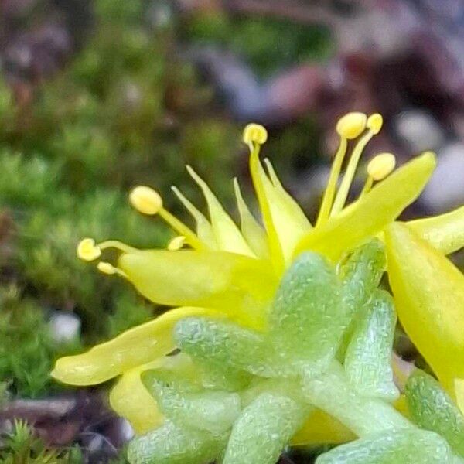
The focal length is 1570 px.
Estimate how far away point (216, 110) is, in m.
0.070
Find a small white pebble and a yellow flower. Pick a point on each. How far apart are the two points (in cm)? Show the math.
Small white pebble: at (64, 326), depth ≈ 5.5 cm
Yellow flower: at (243, 255), depth ≈ 4.3 cm
Difference across the image ≈ 0.7 cm
Depth difference = 5.5 - 4.3 = 1.2 cm
Distance = √(difference across the image² + depth difference²) = √(0.7² + 1.2²) = 1.4 cm
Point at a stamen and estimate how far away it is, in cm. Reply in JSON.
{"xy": [261, 196], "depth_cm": 4.6}
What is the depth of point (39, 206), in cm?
6.1
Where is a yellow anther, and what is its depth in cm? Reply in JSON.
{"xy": [145, 200], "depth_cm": 4.6}
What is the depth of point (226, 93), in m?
0.072
